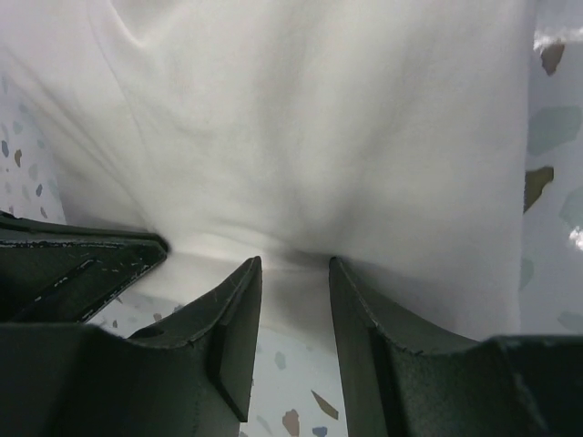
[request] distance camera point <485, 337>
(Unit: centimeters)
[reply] Close to 3.4 centimeters.
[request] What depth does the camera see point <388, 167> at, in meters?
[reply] Its depth is about 0.123 meters.
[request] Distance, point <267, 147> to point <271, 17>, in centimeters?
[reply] Around 4.6 centimeters.
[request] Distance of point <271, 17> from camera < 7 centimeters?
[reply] No.
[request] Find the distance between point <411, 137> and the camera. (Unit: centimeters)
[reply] I'd estimate 11.7 centimeters.
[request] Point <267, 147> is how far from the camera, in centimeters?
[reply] Maybe 14.6 centimeters.
